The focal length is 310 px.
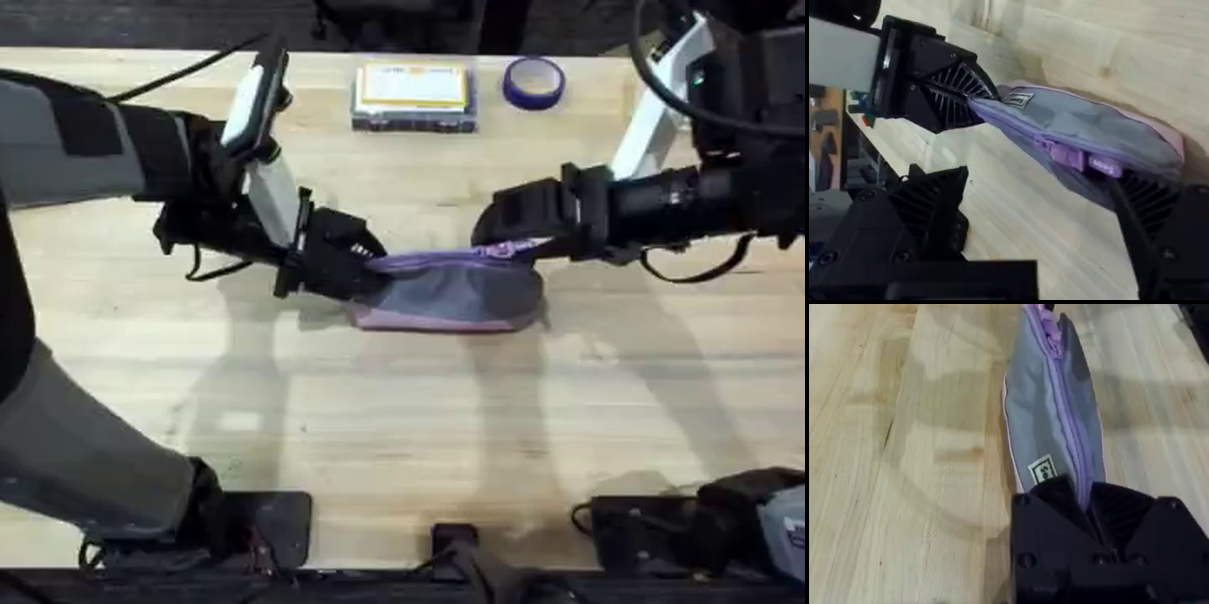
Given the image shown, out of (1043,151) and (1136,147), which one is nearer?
(1136,147)

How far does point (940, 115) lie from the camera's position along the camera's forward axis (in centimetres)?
31.6

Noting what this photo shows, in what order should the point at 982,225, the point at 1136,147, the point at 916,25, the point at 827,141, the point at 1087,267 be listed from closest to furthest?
the point at 1136,147 < the point at 916,25 < the point at 1087,267 < the point at 982,225 < the point at 827,141

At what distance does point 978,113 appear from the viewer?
0.29 m

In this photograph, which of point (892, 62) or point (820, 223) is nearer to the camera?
point (892, 62)

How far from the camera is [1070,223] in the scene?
0.35 metres

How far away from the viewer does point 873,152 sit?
343.5cm

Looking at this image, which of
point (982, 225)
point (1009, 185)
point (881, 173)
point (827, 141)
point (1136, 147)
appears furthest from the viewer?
point (881, 173)

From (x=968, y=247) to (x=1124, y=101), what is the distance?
361mm

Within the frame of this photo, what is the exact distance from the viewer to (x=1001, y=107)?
0.896ft

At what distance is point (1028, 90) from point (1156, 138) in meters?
0.14

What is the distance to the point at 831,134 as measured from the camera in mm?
1634

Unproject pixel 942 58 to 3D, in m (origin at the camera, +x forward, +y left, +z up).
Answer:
(0.293, 0.063, 0.087)

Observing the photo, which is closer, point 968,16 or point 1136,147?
point 1136,147

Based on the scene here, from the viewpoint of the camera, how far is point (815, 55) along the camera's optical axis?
0.28 metres

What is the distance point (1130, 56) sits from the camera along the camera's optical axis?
0.27 meters

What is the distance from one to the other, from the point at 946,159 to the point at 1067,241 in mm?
267

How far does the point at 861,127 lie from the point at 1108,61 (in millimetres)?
745

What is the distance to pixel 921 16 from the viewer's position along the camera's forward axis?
1.786 ft

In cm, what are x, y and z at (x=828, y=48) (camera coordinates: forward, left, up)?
(28.5, 16.1, 9.1)

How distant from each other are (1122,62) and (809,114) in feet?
7.14

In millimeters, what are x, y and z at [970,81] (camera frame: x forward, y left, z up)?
(299, 36, 66)

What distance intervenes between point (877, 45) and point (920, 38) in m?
0.04
